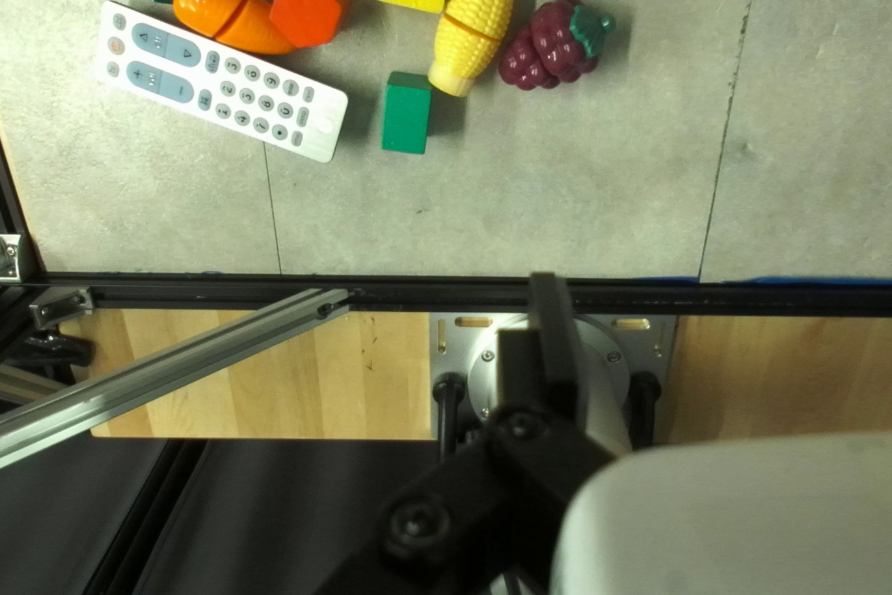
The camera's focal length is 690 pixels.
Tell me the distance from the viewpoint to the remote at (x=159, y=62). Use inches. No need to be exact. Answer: About 16 in.
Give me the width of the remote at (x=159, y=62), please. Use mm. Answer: About 46 mm.
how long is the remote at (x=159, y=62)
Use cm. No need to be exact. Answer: About 15 cm.
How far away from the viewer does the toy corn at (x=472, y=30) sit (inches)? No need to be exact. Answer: About 15 in.
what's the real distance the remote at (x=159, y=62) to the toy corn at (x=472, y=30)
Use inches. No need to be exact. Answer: About 7 in.
